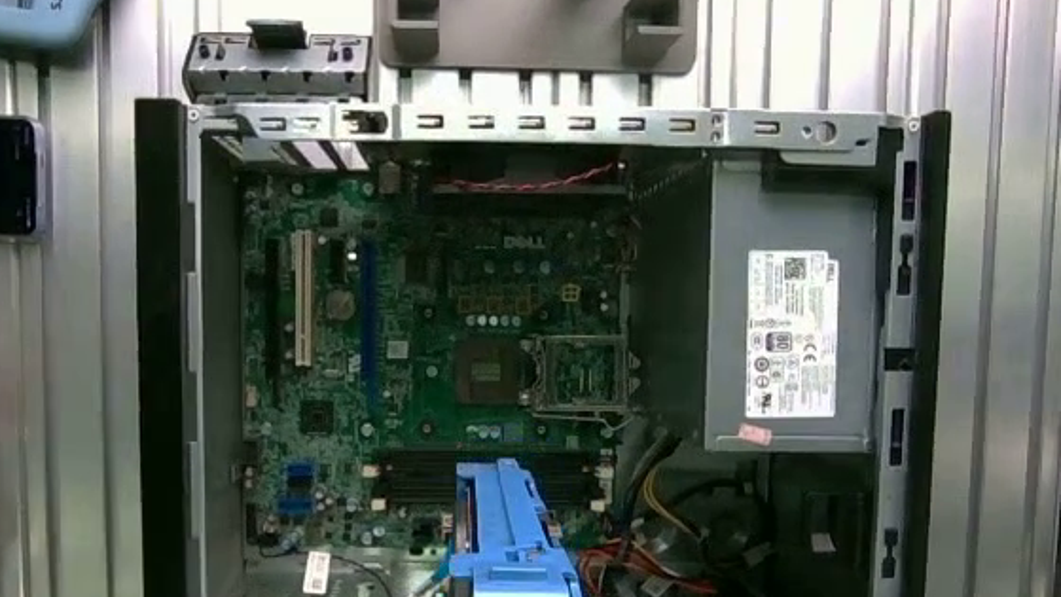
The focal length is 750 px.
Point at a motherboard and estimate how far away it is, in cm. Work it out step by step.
Pixel: (436, 326)
Opposite edges: (245, 360), (632, 356)
Size in the image = √((632 - 245)² + (360 - 356)²) = 387 px
Actual size ≈ 24.6 cm
Distance = focal length × actual size / size in the image = 750 × 24.6 / 387 = 47.7 cm
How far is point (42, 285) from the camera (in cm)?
49.8
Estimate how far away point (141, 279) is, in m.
0.327
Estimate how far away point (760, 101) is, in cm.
49.7
